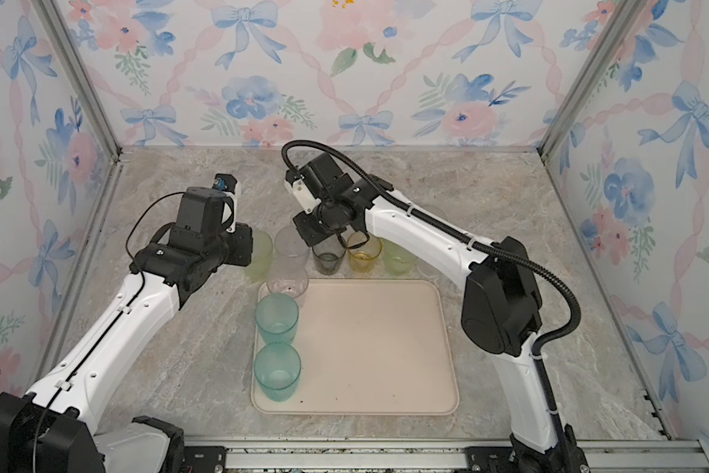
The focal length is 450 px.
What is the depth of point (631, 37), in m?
0.976
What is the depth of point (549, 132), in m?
1.243
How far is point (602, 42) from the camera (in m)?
1.020
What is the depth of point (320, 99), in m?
1.165
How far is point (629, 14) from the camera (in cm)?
95.1
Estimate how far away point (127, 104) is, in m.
1.168
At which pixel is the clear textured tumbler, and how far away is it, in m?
(291, 278), 0.956 m
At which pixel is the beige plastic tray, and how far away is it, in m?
(383, 348), 0.890 m
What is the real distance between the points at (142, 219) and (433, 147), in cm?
89.5
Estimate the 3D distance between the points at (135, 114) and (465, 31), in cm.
84.5
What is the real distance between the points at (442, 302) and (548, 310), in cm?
22.7
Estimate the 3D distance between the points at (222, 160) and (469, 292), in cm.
82.6
